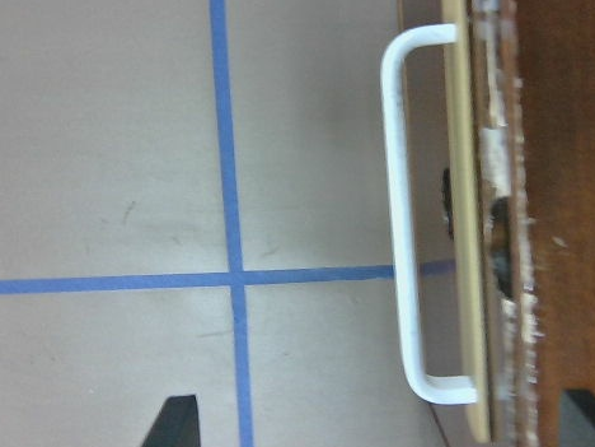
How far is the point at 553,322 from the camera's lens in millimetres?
207

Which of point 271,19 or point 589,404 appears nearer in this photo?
point 589,404

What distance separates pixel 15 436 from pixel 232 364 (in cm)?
16.7

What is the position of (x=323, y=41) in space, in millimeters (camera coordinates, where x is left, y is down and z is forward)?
(-17, -122, 390)

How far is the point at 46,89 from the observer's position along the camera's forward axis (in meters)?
0.397

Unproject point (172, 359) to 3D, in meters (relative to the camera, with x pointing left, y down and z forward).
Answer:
(0.090, 0.098, 0.439)

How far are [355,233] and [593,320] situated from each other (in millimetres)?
224

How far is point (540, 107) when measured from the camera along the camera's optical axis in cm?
19.0

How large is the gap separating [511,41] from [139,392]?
0.366m

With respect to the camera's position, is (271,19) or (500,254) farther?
(271,19)

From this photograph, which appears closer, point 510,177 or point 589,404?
point 589,404

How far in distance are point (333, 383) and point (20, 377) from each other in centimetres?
22.6

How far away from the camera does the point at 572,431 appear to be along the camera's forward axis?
137 millimetres

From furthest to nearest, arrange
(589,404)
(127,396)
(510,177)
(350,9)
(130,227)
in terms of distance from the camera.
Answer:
(127,396) → (130,227) → (350,9) → (510,177) → (589,404)

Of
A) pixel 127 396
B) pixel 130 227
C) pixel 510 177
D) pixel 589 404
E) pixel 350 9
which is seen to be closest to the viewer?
pixel 589 404

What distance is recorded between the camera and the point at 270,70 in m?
0.395

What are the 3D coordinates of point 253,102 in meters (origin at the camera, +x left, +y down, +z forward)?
(0.030, -0.082, 0.399)

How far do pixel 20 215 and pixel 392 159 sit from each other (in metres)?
0.284

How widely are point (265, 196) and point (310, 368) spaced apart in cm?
13.3

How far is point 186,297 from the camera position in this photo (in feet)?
1.408

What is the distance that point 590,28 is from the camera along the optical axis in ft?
0.606

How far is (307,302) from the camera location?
16.95 inches

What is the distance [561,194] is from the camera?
7.74 inches
